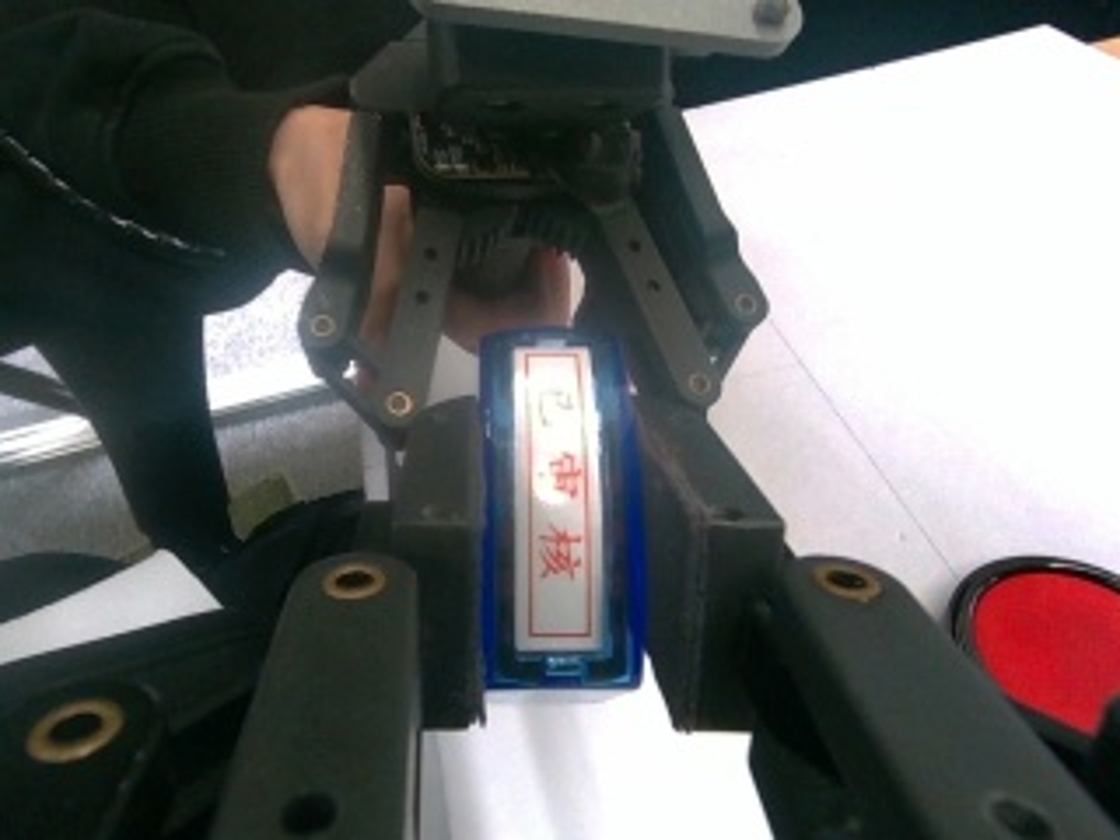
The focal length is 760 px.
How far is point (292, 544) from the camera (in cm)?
41.4
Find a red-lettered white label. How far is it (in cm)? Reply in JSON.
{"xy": [561, 582], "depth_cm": 8.2}
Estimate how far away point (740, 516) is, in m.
0.07
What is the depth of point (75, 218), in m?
0.27
